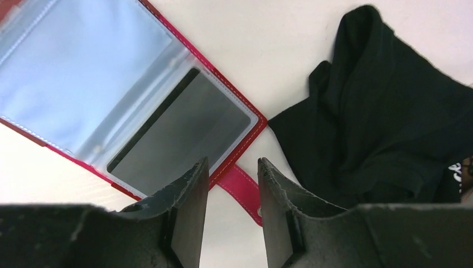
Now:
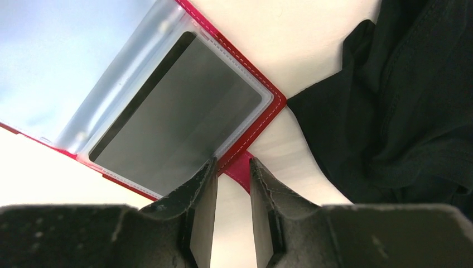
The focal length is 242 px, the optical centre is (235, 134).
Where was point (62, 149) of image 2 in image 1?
[79, 160]
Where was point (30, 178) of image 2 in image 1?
[47, 188]
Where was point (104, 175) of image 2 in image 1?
[113, 184]
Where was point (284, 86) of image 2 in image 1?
[266, 110]
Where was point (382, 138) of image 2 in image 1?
[344, 151]
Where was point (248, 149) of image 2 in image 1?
[236, 163]
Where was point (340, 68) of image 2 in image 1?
[307, 96]
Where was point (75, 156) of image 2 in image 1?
[89, 167]
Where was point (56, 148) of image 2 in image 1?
[74, 159]
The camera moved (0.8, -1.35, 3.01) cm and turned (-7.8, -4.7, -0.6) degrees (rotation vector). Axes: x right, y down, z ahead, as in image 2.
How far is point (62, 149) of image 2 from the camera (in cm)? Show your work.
In image 1: (79, 160)
Lens distortion: small
With the camera's turn undone = (79, 160) rotated by (7.8, 4.7, 0.6) degrees = (106, 125)
Disparity in x = 106 - 62 = 44 px
Pixels from centre = 106 - 235 = -129 px
Depth = (focal length * move right - pixels from centre * move ahead) / disparity = (242 * 0.8 - (-129) * 3.01) / 44 = (193.6 - (-388.29)) / 44 = 581.89 / 44 = 13.2 cm
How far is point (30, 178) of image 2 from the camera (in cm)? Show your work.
In image 1: (47, 188)
Lens distortion: small
With the camera's turn undone = (47, 188) rotated by (7.8, 4.7, 0.6) degrees = (80, 150)
Disparity in x = 80 - 30 = 50 px
Pixels from centre = 80 - 235 = -155 px
Depth = (focal length * move right - pixels from centre * move ahead) / disparity = (242 * 0.8 - (-155) * 3.01) / 50 = (193.6 - (-466.55)) / 50 = 660.15 / 50 = 13.2 cm
